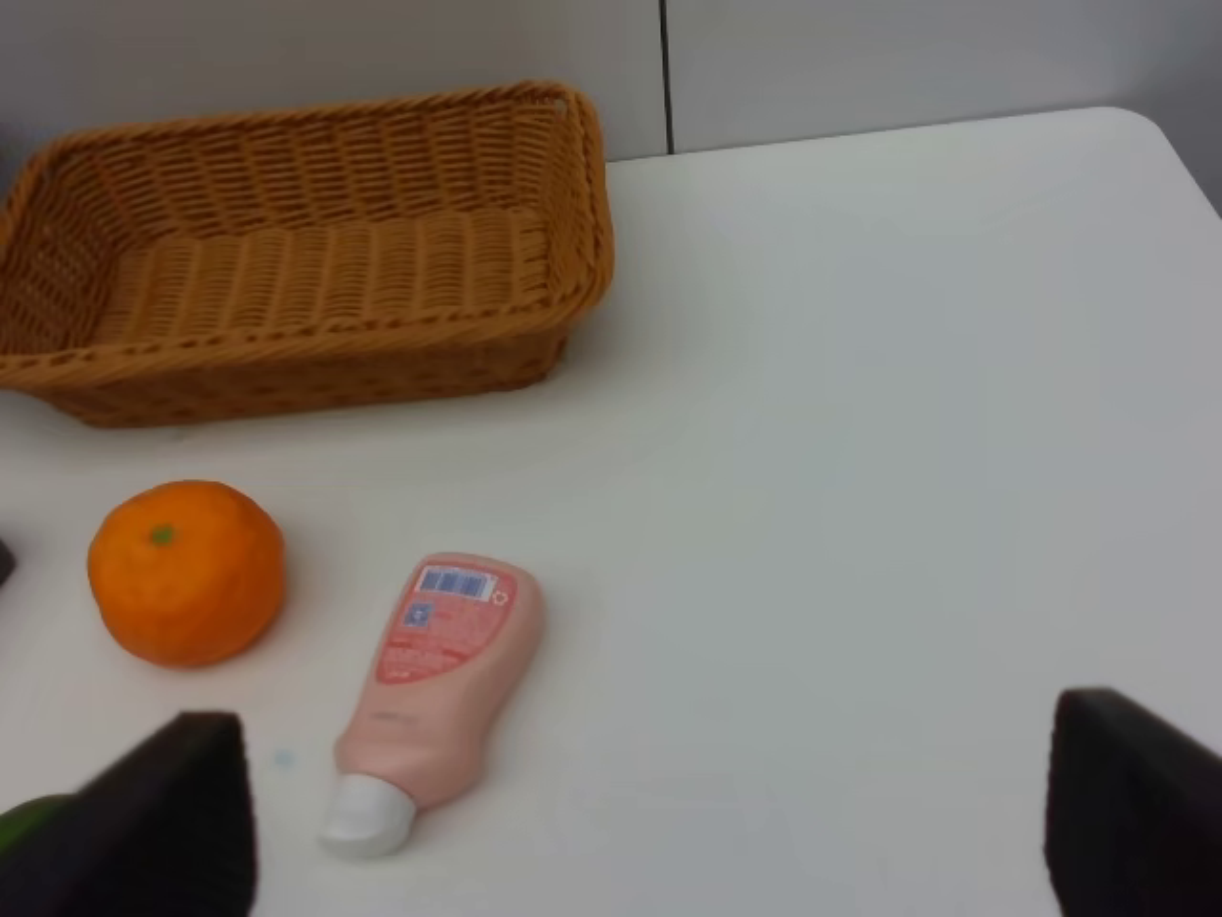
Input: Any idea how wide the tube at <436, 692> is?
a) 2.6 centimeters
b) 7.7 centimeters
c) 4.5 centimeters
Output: c) 4.5 centimeters
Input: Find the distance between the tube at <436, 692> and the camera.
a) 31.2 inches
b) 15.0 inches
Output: b) 15.0 inches
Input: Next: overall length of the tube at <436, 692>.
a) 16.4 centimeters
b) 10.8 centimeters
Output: b) 10.8 centimeters
